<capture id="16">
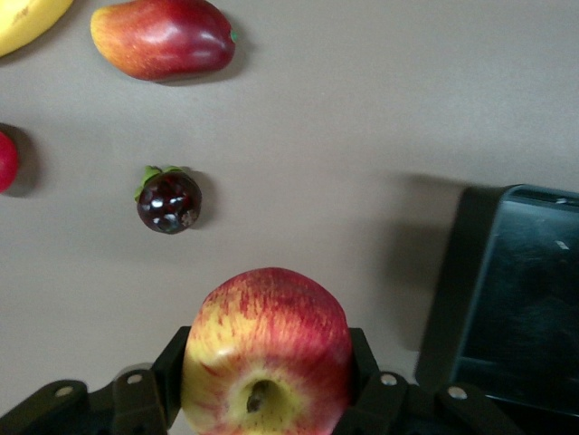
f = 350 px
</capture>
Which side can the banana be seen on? left
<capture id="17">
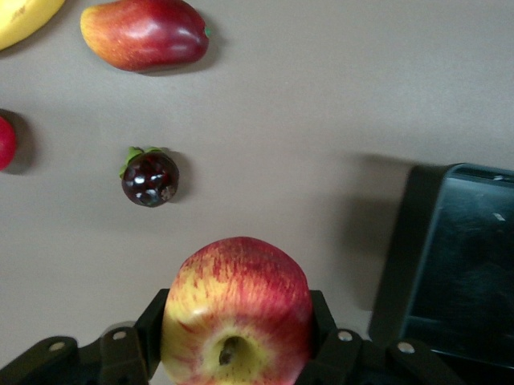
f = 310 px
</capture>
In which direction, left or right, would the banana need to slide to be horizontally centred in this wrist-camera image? right
